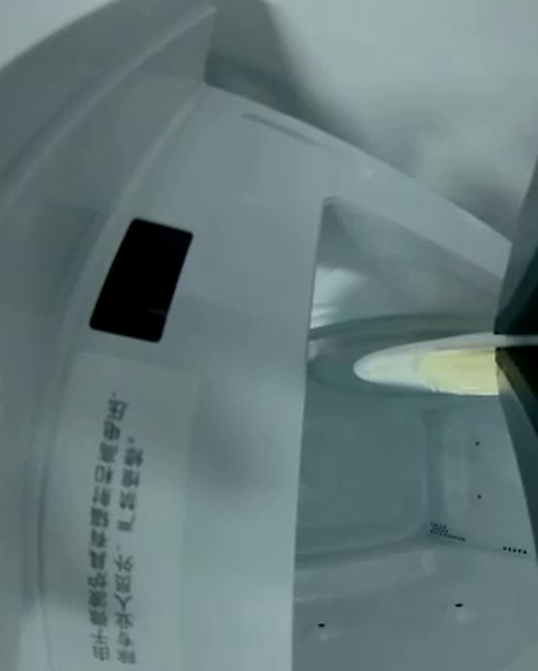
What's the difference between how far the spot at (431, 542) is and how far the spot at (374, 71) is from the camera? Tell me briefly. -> The extra depth of the spot at (431, 542) over the spot at (374, 71) is 20.4cm.
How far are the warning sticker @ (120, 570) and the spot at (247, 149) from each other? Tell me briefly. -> The distance from the warning sticker @ (120, 570) to the spot at (247, 149) is 8.8cm.
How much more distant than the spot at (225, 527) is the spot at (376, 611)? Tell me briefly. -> Depth-wise, the spot at (376, 611) exceeds the spot at (225, 527) by 13.0cm.
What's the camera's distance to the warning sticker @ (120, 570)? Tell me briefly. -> The warning sticker @ (120, 570) is at a depth of 3.7cm.
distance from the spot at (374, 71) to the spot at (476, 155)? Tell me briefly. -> A string stretched from the spot at (374, 71) to the spot at (476, 155) would measure 5.3cm.
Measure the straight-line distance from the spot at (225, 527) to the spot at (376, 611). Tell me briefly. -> The actual distance between the spot at (225, 527) and the spot at (376, 611) is close to 24.5cm.
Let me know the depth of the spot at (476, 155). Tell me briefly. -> Measured from the camera, the spot at (476, 155) is 8.5cm away.
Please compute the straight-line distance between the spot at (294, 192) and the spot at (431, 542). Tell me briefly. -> The 3D distance between the spot at (294, 192) and the spot at (431, 542) comes to 39.7cm.
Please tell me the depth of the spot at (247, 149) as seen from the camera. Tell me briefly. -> Looking through the camera, the spot at (247, 149) is about 6.9cm away.
